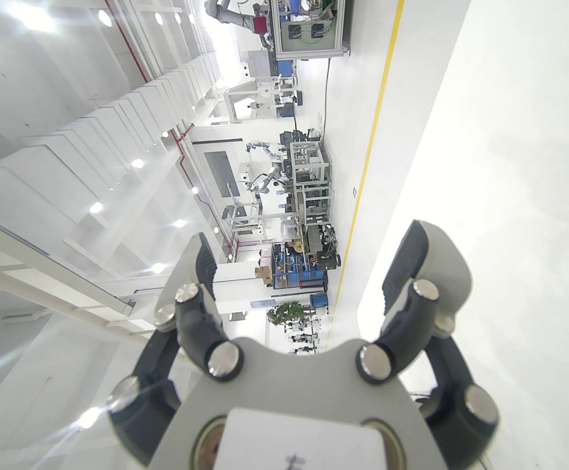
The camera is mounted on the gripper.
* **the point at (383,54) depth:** 1785 millimeters
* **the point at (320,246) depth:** 4294 millimeters
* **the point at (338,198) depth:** 3843 millimeters
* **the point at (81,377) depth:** 3740 millimeters
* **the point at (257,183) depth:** 4289 millimeters
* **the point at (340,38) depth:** 2382 millimeters
